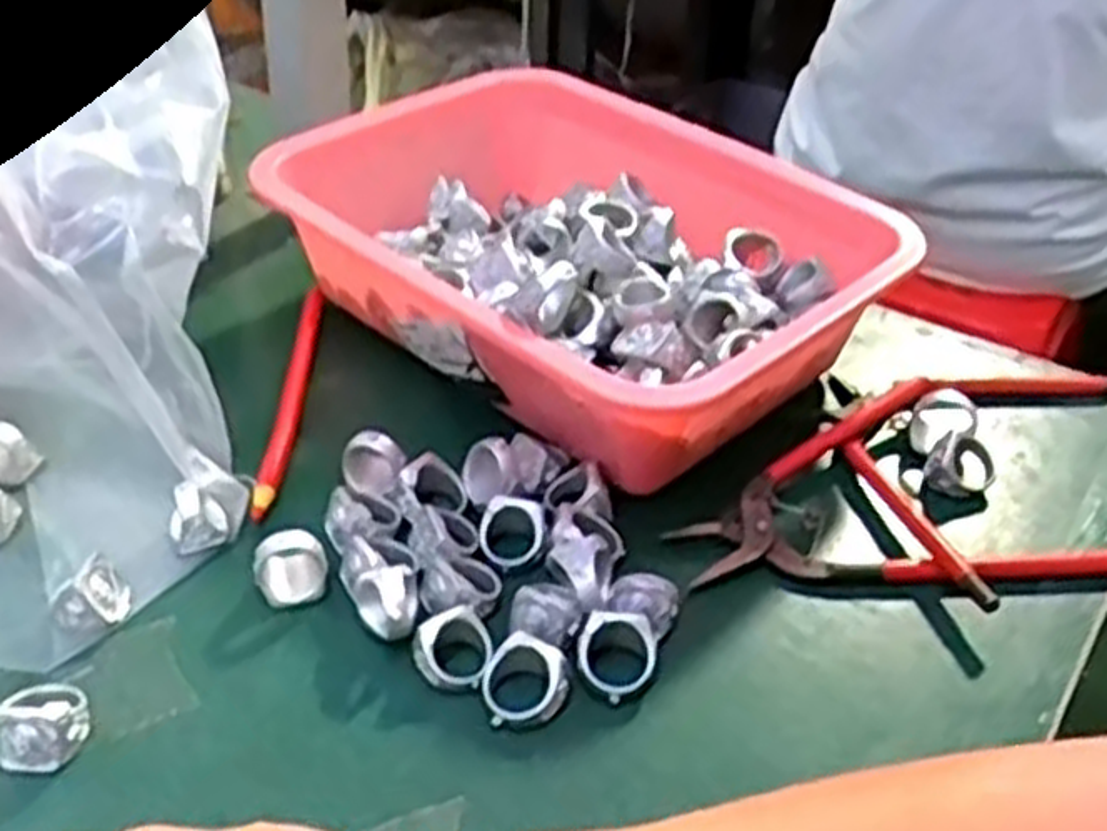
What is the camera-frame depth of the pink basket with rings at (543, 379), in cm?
52.7
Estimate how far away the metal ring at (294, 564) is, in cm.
42.3
